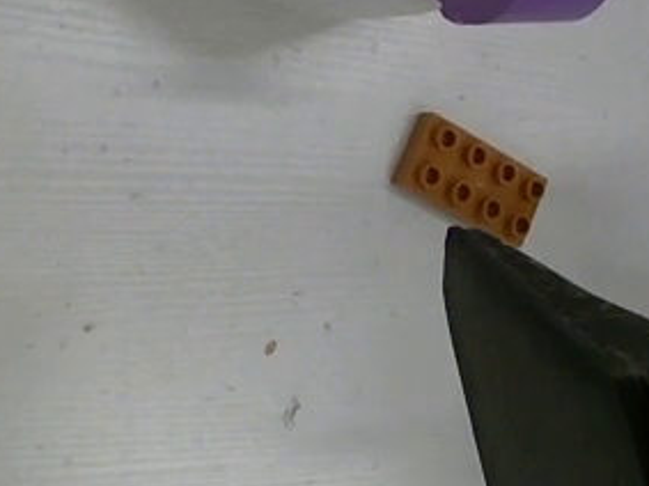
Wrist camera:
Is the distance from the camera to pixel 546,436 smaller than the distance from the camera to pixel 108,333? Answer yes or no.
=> Yes
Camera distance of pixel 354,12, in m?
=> 0.280 m
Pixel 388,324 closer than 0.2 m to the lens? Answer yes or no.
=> No
